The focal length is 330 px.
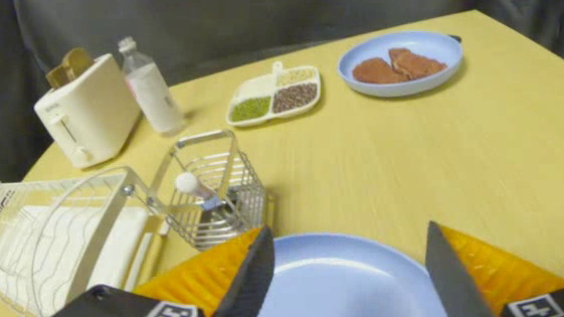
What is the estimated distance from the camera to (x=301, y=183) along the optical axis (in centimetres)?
39.1

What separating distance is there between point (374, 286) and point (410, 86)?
0.308 meters

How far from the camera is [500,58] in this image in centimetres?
42.7

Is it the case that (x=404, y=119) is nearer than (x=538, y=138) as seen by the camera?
No

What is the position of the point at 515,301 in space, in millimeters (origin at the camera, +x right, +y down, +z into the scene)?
(66, 56, 74)

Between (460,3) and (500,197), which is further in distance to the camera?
(460,3)

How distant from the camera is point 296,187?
0.389 metres

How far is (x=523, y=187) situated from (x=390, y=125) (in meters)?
0.196

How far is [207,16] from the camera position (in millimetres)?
786

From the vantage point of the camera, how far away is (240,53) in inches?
33.76

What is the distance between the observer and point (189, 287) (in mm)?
107

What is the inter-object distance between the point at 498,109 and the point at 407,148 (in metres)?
0.141

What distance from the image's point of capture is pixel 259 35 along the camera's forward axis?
2.664ft

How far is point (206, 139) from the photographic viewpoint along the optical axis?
1.129 ft

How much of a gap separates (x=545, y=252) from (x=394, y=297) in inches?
5.50

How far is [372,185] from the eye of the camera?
35.0 cm

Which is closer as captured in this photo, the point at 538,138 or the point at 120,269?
the point at 538,138

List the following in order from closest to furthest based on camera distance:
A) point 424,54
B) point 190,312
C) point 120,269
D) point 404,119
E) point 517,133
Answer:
point 190,312, point 517,133, point 120,269, point 404,119, point 424,54

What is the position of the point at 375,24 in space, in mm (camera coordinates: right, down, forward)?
(226, -381, 735)

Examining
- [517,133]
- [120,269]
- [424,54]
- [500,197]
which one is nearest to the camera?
[500,197]

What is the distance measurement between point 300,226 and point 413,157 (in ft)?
0.512

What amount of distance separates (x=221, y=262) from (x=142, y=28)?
92.0cm

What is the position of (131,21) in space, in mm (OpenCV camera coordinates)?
(-462, -418, 811)
